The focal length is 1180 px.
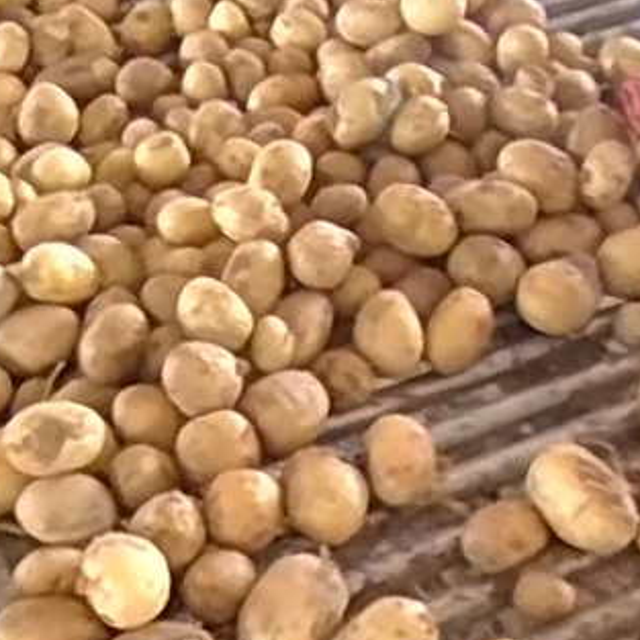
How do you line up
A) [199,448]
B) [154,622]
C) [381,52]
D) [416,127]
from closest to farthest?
1. [154,622]
2. [199,448]
3. [416,127]
4. [381,52]

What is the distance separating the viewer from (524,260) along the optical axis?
2.297 ft

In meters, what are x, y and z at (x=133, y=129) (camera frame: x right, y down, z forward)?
(-0.126, -0.129, 0.786)

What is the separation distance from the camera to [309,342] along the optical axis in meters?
0.650

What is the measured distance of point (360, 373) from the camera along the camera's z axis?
642mm

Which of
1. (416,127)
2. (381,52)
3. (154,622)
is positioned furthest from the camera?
(381,52)

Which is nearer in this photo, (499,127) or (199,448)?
(199,448)

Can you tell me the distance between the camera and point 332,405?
2.122ft

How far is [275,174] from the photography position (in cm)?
71.9

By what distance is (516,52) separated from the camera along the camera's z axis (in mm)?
833

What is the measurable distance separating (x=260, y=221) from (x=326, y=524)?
7.19 inches

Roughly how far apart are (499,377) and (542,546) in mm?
119

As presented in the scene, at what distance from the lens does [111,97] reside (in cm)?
84.1

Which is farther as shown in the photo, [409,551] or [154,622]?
[409,551]

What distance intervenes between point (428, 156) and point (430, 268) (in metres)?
0.100

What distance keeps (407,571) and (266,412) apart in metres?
0.103

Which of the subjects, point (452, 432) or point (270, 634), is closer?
point (270, 634)

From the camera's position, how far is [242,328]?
0.627 metres

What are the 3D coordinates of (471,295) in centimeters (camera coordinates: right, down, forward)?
(8.4, -1.4, 66.5)

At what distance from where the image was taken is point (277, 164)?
2.359 feet

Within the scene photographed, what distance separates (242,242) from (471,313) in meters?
0.135

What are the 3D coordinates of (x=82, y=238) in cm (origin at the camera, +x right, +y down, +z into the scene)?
(-14.3, -4.9, 70.4)

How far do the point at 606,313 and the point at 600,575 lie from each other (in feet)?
0.562
